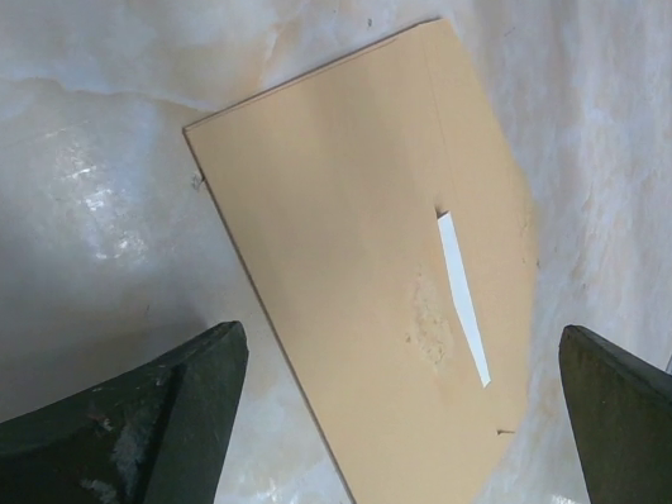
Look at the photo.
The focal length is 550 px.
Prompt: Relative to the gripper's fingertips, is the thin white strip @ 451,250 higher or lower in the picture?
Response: higher

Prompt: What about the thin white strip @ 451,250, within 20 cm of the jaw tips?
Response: yes

